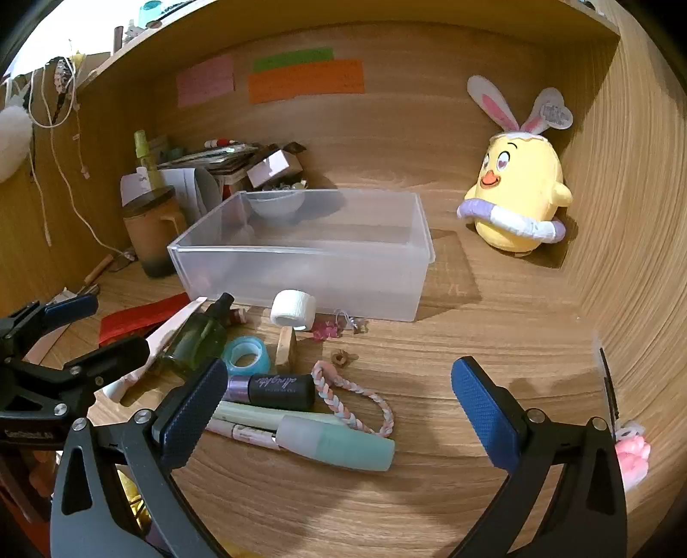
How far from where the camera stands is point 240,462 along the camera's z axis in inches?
5.65

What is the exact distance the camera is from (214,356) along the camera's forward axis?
0.200 m

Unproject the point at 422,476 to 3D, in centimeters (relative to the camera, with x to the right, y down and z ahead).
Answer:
(5.4, 12.4, 13.2)

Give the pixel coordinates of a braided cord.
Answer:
[352,403]

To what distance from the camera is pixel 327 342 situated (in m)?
0.233

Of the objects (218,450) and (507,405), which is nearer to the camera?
(507,405)

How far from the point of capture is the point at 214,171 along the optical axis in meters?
0.356

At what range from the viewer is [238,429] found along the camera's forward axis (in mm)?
154

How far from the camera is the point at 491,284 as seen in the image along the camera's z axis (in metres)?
0.280

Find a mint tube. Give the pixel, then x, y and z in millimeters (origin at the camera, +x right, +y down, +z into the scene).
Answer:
[334, 442], at (-2, 92, 135)

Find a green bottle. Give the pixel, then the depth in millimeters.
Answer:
[197, 335], 193 millimeters

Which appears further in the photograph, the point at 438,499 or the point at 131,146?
the point at 131,146

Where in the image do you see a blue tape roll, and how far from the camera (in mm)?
(246, 351), 219 mm

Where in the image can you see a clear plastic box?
(300, 257)

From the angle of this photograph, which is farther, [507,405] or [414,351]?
[414,351]

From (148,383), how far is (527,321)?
0.385 metres

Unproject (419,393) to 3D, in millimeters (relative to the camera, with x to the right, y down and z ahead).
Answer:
(62, 84, 184)

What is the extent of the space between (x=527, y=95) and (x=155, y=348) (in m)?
0.602

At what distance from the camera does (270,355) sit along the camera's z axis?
22.3 centimetres

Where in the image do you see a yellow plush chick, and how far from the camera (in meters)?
(519, 192), 0.256 meters

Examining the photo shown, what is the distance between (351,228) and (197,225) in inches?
8.00

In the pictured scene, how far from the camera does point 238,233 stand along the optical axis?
0.360m

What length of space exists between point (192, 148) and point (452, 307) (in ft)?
1.856
